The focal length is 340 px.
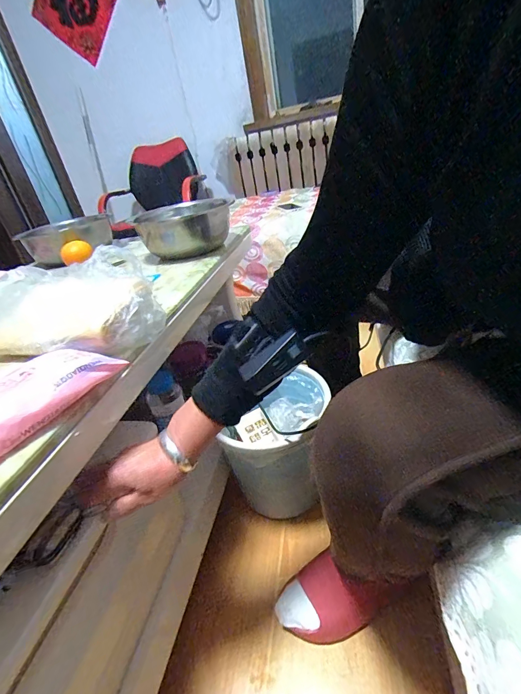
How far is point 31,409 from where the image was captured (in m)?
0.297

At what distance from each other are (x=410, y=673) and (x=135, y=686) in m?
0.369

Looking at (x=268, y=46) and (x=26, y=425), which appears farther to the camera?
(x=268, y=46)

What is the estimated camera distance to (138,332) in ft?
1.380

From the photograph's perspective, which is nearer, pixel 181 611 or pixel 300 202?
pixel 181 611

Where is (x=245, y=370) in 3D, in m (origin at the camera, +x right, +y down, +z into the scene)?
(-0.015, 0.023, 0.333)

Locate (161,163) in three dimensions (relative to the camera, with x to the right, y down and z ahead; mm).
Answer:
(-571, -1060, 1962)

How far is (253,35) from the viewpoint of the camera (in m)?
1.743

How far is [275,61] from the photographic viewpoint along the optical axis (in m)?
1.984

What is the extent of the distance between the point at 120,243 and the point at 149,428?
679mm

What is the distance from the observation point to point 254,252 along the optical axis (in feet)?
4.313

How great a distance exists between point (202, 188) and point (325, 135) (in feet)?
2.490

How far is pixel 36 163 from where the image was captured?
1963 mm

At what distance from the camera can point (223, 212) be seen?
74.5cm

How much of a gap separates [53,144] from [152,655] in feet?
7.955

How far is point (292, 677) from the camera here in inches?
19.73

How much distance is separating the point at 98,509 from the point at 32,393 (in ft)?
0.531

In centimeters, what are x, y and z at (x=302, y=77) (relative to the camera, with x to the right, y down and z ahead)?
(28.4, -182.5, 230.5)

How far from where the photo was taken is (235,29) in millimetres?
2143

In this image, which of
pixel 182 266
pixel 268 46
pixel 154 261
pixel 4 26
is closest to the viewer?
pixel 182 266

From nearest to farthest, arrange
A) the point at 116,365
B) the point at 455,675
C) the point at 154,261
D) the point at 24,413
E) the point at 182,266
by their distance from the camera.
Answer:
the point at 24,413, the point at 116,365, the point at 455,675, the point at 182,266, the point at 154,261

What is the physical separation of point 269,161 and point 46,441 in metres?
1.912
